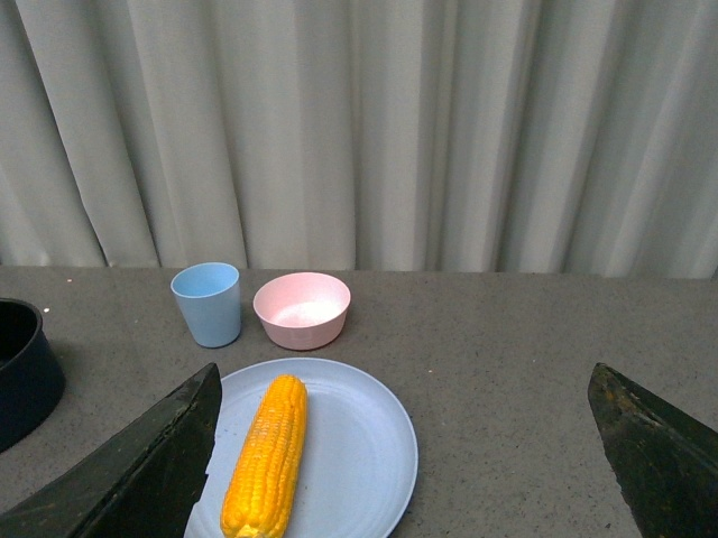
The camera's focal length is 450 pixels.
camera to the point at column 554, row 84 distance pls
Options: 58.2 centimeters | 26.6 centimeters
58.2 centimeters
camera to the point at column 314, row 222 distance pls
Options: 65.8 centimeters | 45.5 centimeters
65.8 centimeters
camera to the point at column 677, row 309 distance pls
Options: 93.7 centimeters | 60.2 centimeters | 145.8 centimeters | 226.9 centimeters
60.2 centimeters
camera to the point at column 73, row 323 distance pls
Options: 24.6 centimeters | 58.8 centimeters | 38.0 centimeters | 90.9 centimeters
58.8 centimeters
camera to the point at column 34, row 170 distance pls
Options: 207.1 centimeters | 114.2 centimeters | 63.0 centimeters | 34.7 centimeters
63.0 centimeters
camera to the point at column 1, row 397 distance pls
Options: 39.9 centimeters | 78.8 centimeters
39.9 centimeters
